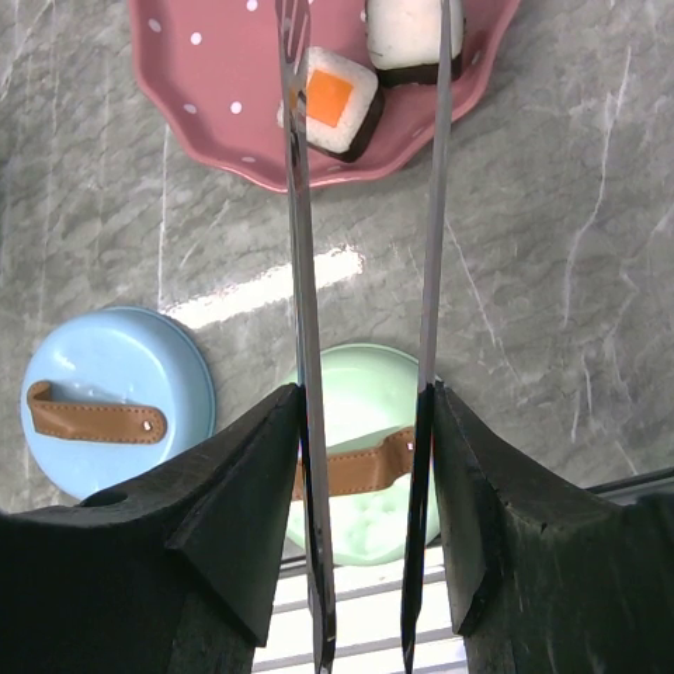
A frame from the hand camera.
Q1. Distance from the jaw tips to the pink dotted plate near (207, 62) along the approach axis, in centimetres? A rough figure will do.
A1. Around 21 cm

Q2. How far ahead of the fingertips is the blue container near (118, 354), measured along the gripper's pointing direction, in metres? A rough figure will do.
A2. Around 0.09 m

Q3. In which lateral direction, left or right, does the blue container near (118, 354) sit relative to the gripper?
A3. Left

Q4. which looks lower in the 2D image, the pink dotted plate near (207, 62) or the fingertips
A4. The fingertips

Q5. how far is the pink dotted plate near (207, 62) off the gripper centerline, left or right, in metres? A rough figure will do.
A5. Left 0.09 m

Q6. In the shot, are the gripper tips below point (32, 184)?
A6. Yes

